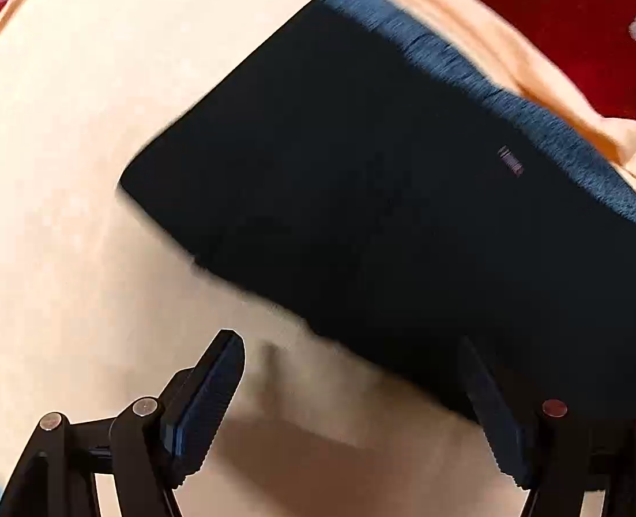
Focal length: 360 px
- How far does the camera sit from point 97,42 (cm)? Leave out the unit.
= 15.3
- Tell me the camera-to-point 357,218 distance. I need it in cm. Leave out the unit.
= 14.7
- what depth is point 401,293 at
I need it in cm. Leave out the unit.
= 14.9
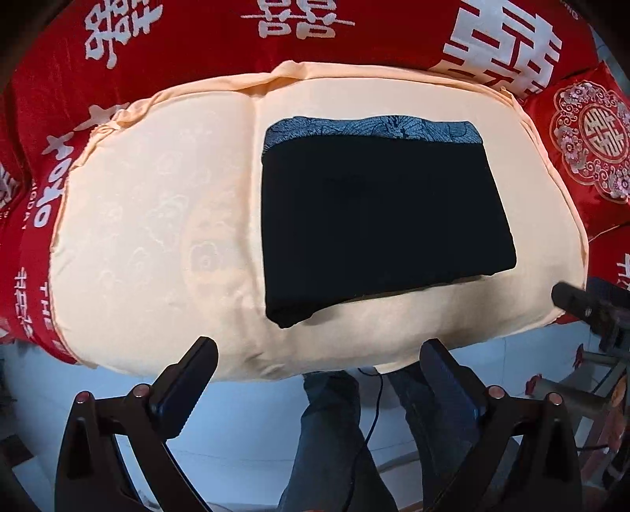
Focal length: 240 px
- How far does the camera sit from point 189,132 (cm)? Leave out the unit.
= 31.9
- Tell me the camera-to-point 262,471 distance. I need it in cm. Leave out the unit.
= 69.9
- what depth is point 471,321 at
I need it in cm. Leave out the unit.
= 29.1
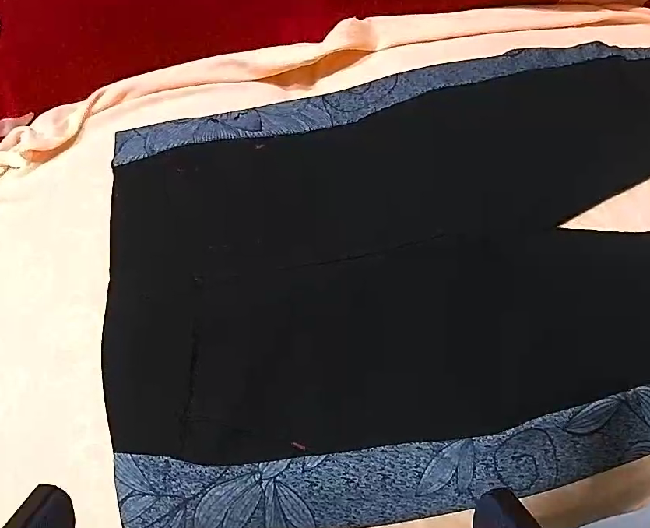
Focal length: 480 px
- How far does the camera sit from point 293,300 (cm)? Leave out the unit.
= 34.1
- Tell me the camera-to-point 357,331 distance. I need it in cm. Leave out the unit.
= 33.0
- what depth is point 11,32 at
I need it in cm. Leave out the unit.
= 35.5
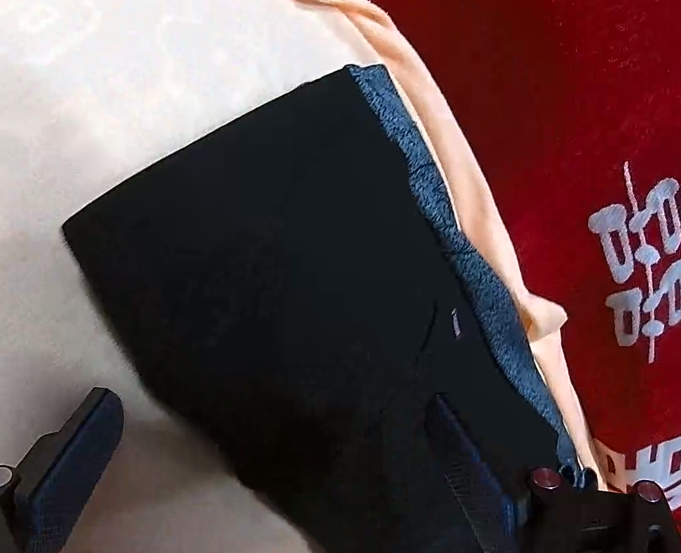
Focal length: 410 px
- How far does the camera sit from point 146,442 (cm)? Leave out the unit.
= 10.8
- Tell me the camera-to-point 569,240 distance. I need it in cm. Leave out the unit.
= 29.7
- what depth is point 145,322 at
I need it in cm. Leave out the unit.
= 11.1
